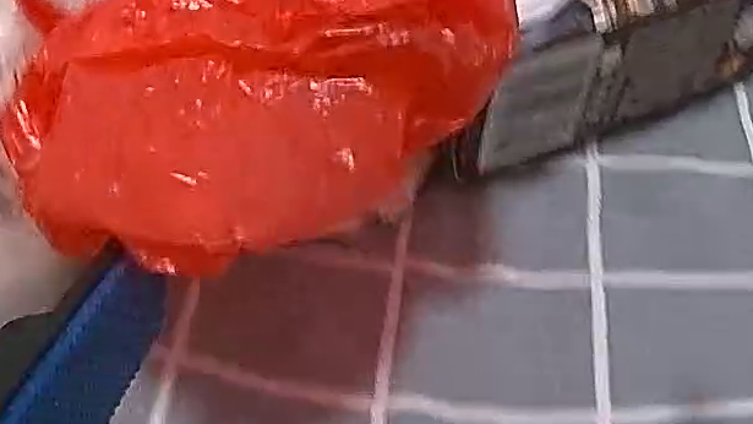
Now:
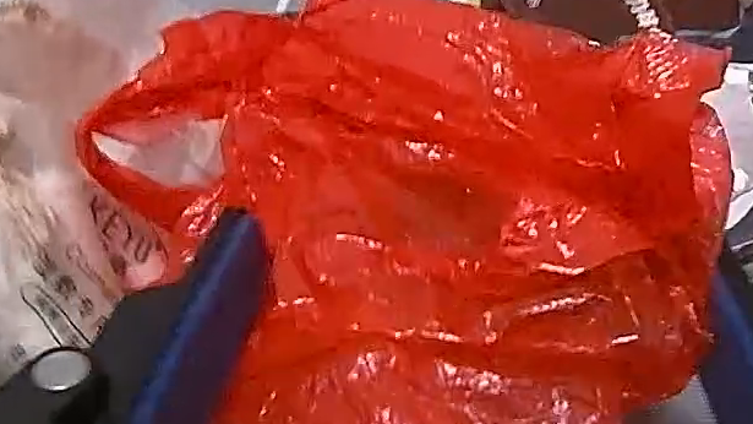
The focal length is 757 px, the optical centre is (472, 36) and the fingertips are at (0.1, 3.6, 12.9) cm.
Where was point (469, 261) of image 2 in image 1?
[293, 9]
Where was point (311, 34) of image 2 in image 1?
out of view
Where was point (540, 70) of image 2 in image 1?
out of view
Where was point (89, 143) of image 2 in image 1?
out of view
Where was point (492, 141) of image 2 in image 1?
out of view
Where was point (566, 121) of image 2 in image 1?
out of view
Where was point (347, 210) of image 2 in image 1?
out of view
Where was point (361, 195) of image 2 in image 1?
out of view
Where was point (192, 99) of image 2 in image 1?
out of view
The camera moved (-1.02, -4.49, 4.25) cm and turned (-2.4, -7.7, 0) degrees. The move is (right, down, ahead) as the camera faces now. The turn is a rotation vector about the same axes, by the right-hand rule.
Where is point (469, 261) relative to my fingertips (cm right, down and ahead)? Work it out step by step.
Match in image 1: (293, 9)
Lens distortion: small
With the camera's turn undone = (293, 9) rotated by (2.4, 7.7, 0) degrees = (397, -22)
Shift in y = -22 - 261 = -283 px
Pixels from centre = -22 - 36 = -58 px
Depth = (focal length * move down - pixels from centre * move ahead) / shift = (757 * (-4.49) - (-58) * 4.25) / (-283) = (-3398.93 - (-246.5)) / (-283) = -3152.43 / (-283) = 11.1 cm
Right of the camera = (x - centre x) * depth / focal length = (469 - 472) * 11.1 / 757 = 0.0 cm
Down from the camera = (y - centre y) * depth / focal length = (261 - 36) * 11.1 / 757 = 3.3 cm
From the fingertips = (right, down, depth) - fingertips = (0.0, 3.3, 11.1) - (0.1, 3.6, 12.9) = (-0.1, -0.3, -1.8) cm
Between the fingers? yes
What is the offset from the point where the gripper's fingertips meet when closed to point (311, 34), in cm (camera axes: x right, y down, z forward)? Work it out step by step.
Match in image 1: out of view, so can't triangulate
Estimated depth ≈ 13.1 cm
Right of the camera = (x - centre x) * depth / focal length = (311 - 472) * 13.1 / 757 = -2.8 cm
Down from the camera = (y - centre y) * depth / focal length = (34 - 36) * 13.1 / 757 = 0.0 cm
From the fingertips = (right, down, depth) - fingertips = (-2.8, 0.0, 13.1) - (0.1, 3.6, 12.9) = (-2.9, -3.6, 0.2) cm
Between the fingers? no
